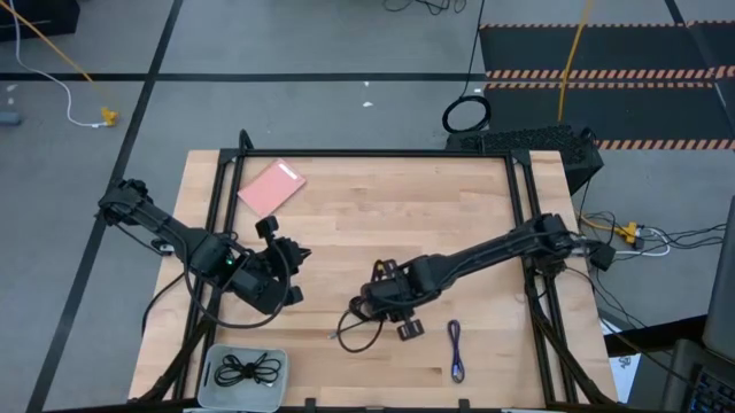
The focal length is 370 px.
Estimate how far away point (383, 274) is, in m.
0.832
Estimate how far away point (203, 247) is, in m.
0.598
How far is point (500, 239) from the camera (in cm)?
65.3
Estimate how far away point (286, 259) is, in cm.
67.4
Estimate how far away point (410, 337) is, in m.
0.783
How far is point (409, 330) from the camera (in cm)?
78.8
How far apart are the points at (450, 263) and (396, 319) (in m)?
0.233
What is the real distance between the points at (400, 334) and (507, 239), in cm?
31.1
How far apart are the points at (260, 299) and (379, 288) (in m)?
0.216
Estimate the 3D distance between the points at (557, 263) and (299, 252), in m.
0.620
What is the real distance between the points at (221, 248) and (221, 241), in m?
0.011
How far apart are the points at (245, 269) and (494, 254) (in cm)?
43.5
